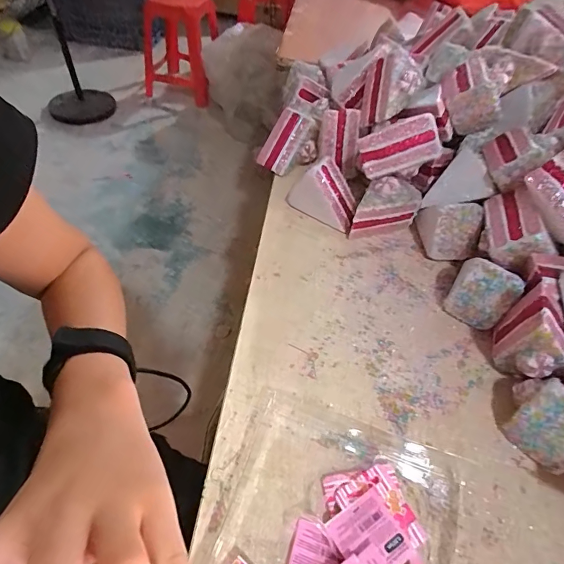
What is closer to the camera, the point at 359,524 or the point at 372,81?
the point at 359,524

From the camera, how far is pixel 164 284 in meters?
1.32

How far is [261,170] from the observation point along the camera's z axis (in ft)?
5.27

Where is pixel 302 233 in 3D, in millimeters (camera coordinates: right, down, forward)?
(25, -60, 496)

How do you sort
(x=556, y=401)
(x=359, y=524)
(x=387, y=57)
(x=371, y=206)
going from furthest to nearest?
(x=387, y=57)
(x=371, y=206)
(x=556, y=401)
(x=359, y=524)

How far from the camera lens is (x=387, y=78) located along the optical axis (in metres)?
0.48

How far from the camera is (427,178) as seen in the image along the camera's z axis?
509 millimetres

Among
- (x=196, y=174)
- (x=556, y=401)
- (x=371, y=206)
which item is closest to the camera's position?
(x=556, y=401)

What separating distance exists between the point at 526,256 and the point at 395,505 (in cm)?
26.6

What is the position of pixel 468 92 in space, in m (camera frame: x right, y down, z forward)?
(0.214, -0.217, 0.464)

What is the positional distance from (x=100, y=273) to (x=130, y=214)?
1.26 m

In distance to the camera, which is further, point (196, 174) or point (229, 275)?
point (196, 174)

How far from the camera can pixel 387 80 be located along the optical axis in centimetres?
48.3

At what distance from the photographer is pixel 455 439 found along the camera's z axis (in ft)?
1.14

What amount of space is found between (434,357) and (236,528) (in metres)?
0.24

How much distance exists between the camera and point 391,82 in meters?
0.48

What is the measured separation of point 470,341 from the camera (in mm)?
413

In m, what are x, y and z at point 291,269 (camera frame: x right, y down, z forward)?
(0.010, -0.014, 0.451)

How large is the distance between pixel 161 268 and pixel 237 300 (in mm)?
295

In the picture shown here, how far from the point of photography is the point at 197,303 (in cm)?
127.0

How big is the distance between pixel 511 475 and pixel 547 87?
445 mm

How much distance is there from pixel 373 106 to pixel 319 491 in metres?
0.45

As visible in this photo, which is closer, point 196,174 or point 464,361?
point 464,361
